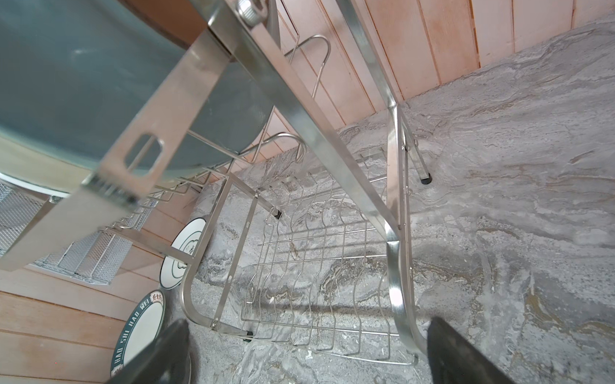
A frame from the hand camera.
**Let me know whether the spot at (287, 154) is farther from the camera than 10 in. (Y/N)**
Y.

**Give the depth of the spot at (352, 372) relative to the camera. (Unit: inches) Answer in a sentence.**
From where the picture was taken, the spot at (352, 372) is about 12.1 in away.

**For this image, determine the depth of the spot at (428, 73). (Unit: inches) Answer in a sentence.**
The spot at (428, 73) appears at a camera distance of 18.9 in.

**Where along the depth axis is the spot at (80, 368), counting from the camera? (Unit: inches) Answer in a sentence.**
From where the picture was taken, the spot at (80, 368) is about 24.6 in away.

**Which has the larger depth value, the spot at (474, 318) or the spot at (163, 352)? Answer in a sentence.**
Between the spot at (474, 318) and the spot at (163, 352), the more distant from the lens is the spot at (474, 318).

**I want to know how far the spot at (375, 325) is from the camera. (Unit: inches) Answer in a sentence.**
The distance from the camera to the spot at (375, 325) is 12.6 in.

